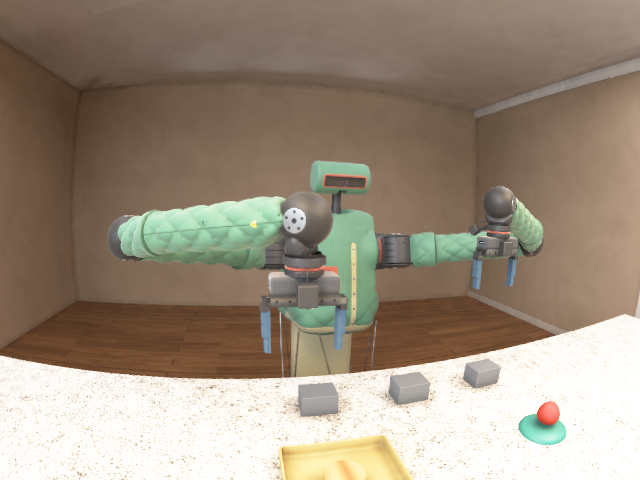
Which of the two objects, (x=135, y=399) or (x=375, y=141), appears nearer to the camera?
(x=135, y=399)

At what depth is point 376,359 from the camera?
2852 mm

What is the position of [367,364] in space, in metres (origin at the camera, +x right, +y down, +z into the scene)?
(0.415, 1.089, 2.754)

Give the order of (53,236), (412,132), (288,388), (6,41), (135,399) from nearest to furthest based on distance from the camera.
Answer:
(135,399) < (288,388) < (6,41) < (53,236) < (412,132)

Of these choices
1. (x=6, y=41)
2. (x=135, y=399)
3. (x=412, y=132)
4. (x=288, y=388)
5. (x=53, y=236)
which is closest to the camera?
(x=135, y=399)

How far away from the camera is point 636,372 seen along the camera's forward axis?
2.063ft

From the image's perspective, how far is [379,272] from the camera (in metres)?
4.65

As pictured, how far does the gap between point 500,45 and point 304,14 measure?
1.87 m

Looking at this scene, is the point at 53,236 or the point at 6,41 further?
the point at 53,236

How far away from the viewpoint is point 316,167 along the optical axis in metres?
1.12

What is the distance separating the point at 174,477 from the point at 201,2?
9.535 ft

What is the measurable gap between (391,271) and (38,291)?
15.326 feet

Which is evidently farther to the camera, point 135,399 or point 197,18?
point 197,18

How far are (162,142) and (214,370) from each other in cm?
296.1

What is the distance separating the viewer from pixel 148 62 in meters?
3.08

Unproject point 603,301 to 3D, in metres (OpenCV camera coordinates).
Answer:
(2.911, 0.632, 2.507)

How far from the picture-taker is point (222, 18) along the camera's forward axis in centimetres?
236.2

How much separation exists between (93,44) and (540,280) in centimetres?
567.3

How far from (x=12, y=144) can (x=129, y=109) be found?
5.732 ft

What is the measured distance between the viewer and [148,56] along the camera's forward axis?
9.608 feet

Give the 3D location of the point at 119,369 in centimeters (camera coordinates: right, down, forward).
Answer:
(-167.5, 108.2, 228.8)

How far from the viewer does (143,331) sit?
3.15m

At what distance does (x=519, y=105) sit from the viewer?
3682 millimetres
